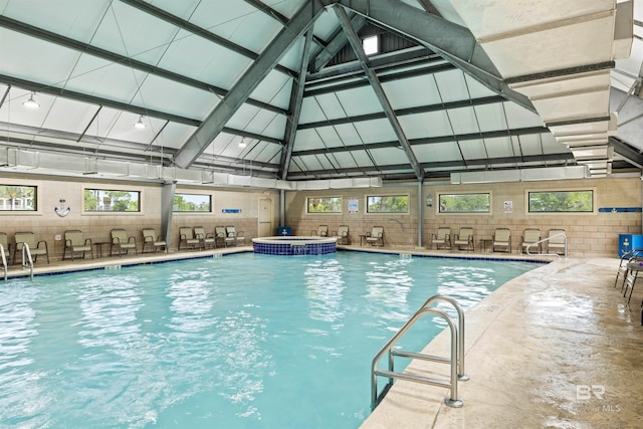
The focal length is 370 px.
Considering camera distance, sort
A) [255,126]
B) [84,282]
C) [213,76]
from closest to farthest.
[84,282] < [213,76] < [255,126]

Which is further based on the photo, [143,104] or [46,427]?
[143,104]

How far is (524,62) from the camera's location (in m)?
2.21

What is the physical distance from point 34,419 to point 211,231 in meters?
11.5

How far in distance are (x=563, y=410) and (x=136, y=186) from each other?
12.0 metres

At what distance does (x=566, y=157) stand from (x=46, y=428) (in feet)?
40.8

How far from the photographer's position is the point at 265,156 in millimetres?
14008

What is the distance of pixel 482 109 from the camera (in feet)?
32.3

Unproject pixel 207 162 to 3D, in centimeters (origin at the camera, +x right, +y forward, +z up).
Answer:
(-399, 1300, 183)

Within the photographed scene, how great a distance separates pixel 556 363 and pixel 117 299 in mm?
6126

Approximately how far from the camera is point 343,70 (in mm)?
10039

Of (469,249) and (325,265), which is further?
(469,249)

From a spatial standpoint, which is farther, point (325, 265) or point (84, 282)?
point (325, 265)

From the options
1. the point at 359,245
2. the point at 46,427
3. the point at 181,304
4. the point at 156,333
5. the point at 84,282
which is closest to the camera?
the point at 46,427

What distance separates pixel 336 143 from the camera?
13.0 metres

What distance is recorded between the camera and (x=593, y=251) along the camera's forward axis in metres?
10.5

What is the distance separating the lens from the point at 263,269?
9.23 m

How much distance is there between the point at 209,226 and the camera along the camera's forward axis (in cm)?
1377

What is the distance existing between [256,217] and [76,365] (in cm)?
1204

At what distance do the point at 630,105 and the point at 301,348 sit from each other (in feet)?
18.4

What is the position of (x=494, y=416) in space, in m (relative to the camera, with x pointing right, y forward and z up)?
(0.99, 2.13, -1.16)

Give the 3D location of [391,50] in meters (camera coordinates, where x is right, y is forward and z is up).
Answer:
(1.81, 9.62, 4.24)

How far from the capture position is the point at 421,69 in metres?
9.22
